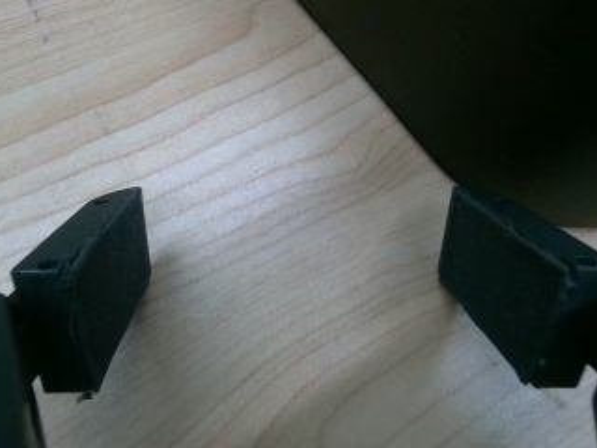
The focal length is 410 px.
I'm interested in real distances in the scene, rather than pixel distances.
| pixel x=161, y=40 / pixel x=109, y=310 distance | 9.9 centimetres. |
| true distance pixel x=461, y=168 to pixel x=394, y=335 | 4.7 centimetres. |
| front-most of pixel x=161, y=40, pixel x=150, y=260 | Pixel x=150, y=260. |
